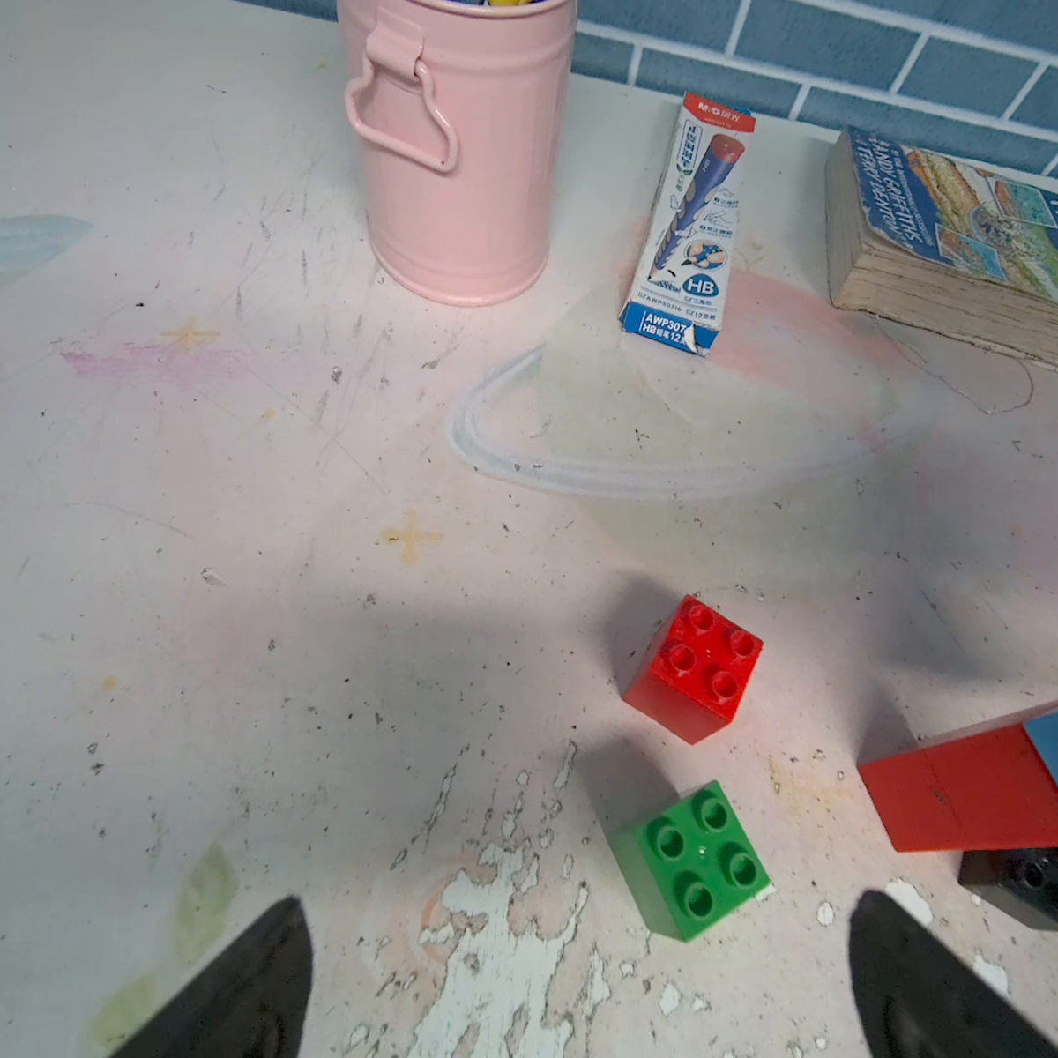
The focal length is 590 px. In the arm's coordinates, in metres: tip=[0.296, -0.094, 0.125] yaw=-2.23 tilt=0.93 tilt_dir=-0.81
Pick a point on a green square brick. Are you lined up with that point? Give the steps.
Green square brick: pixel (689, 861)
Spot straight below the gripper: (510, 887)
Offset right in the picture ~ 0.049 m
Offset up in the picture ~ 0.007 m
Picture right, in the arm's axes = (cos(yaw), sin(yaw)) = (cos(-2.23), sin(-2.23)) = (-0.612, -0.790)
Picture up, in the arm's axes = (-sin(yaw), cos(yaw)) = (0.790, -0.612)
Move = offset right * picture right + offset up * picture up = 0.049 * (-0.612, -0.790) + 0.007 * (0.790, -0.612) = (-0.024, -0.043) m
Goal = tip + move = (0.296, -0.094) + (-0.024, -0.043) = (0.272, -0.137) m
Length of the move = sqrt((-0.024)**2 + (-0.043)**2) = 0.049 m
Lined up (within 0.02 m)? 0.049 >= 0.02, so no
